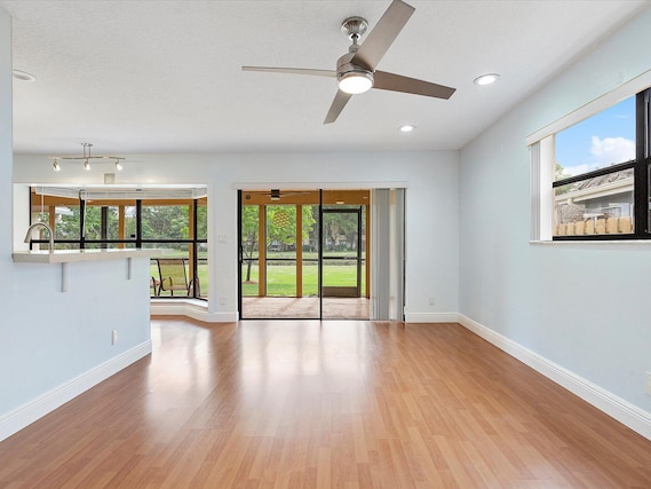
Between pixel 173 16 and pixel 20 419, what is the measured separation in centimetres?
266

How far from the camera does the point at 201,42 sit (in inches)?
100

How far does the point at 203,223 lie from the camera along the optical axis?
623cm

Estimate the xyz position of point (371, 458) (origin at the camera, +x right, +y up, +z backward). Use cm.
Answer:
(25, -117, -202)

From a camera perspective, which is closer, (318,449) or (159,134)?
(318,449)

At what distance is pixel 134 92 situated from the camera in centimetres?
338

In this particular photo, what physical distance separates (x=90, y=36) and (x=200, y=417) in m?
2.65

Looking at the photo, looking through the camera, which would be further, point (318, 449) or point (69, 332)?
point (69, 332)

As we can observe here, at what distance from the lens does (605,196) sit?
2.65 m

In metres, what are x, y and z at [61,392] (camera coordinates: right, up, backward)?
(-1.91, -1.07, -2.70)

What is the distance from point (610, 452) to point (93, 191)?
721cm

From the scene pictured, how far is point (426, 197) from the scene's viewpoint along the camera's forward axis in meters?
5.52

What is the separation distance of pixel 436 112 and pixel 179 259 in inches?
186

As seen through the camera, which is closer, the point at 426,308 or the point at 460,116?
the point at 460,116

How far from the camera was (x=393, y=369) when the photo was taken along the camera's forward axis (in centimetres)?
346

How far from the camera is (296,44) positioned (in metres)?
2.55

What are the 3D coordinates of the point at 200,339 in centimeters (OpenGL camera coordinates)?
(-155, -118, -462)

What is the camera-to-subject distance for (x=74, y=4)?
2.15 metres

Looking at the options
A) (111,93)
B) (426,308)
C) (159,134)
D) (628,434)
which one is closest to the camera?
(628,434)

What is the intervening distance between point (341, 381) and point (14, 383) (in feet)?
7.34

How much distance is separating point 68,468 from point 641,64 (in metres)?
3.97

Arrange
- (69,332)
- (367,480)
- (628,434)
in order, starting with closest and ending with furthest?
(367,480), (628,434), (69,332)

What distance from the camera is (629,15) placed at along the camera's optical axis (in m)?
2.23
